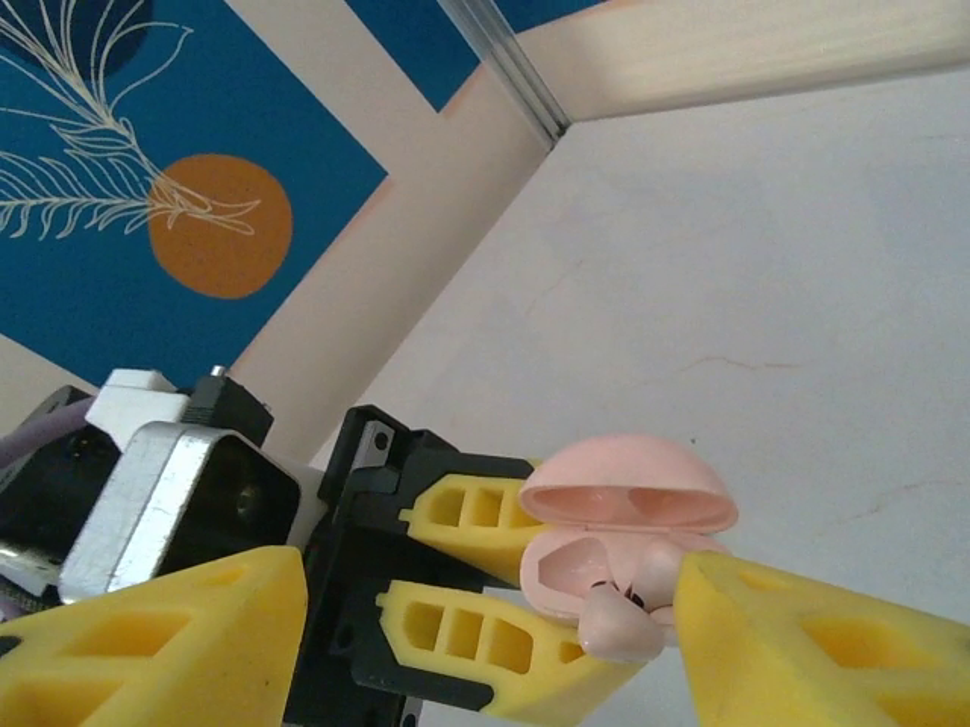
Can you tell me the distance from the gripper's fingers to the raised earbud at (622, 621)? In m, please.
0.04 meters.
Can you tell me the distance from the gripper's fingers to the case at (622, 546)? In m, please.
0.05 meters.
